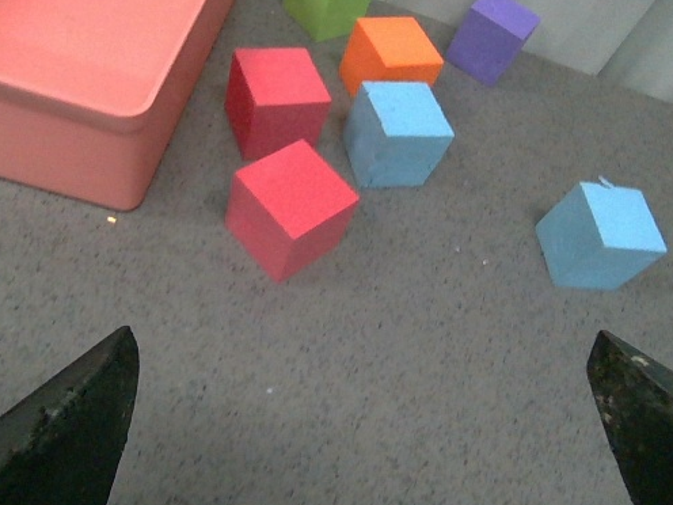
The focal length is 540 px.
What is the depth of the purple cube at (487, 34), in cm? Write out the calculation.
Actual span ≈ 6.3 cm
Edges: (465, 19), (516, 54)
Apparent span = sqrt((516 - 465)^2 + (54 - 19)^2) = 62 px
Distance = focal length * actual span / apparent span = 540 * 6.3 / 62 = 54.9 cm
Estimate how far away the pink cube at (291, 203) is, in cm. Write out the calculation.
Actual span ≈ 7.8 cm
Edges: (244, 245), (332, 169)
Apparent span = sqrt((332 - 244)^2 + (245 - 169)^2) = 116 px
Distance = focal length * actual span / apparent span = 540 * 7.8 / 116 = 36.3 cm
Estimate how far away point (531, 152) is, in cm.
52.6
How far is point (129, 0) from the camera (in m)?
0.496
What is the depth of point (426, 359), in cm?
36.8
